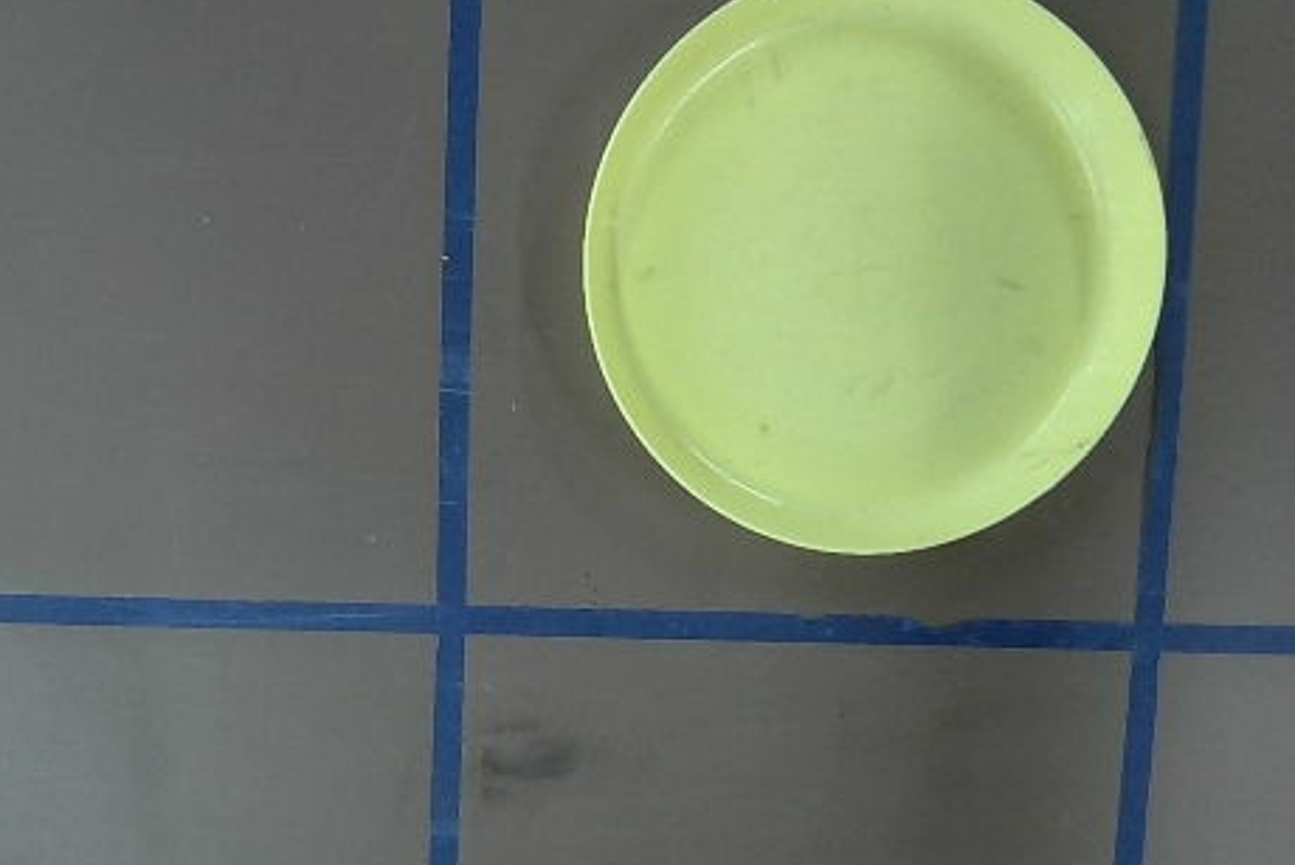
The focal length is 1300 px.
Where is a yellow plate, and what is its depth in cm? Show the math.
Location: (874, 252)
Opposite edges: (584, 257), (1166, 257)
Size in the image = 1166 - 584 = 582 px
Real size: about 18.4 cm
Distance = focal length * real size / size in the image = 1300 * 18.4 / 582 = 41.1 cm
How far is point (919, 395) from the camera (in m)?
0.428
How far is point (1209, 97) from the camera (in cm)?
42.1
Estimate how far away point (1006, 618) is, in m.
0.441
